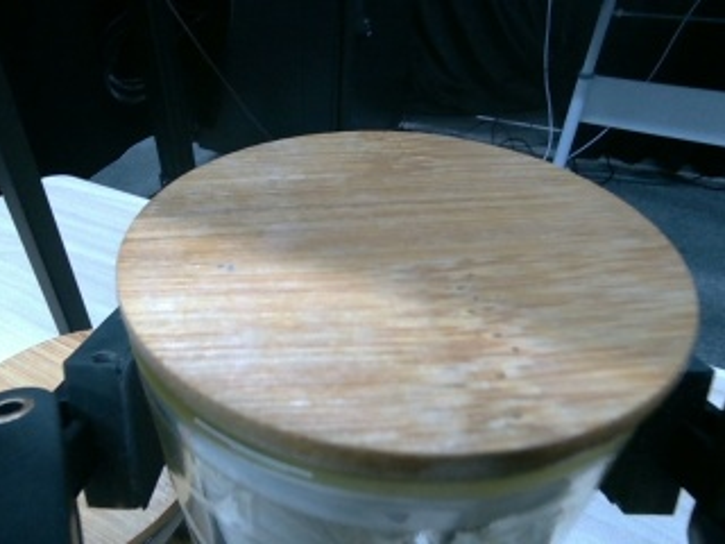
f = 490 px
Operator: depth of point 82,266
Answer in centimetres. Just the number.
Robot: 32.9
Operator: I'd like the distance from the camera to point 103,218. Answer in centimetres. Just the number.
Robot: 37.9
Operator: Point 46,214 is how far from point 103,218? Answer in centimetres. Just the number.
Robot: 23.9
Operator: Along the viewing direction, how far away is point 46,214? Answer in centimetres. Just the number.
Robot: 16.2
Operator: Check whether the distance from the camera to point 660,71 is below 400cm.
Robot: yes
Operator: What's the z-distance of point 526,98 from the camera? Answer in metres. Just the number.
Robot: 1.884
